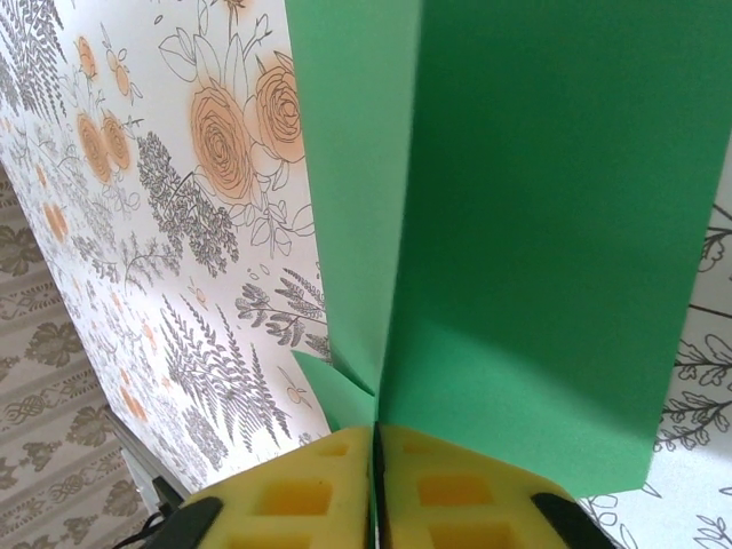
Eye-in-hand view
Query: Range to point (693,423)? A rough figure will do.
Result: Around 79 mm.
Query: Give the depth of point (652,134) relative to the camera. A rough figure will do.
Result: Around 67 mm.
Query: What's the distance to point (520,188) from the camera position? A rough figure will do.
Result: Around 83 mm.
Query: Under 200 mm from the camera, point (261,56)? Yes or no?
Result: Yes.
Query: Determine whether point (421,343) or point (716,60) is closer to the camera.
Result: Point (716,60).
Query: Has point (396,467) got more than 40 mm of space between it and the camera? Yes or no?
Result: Yes.
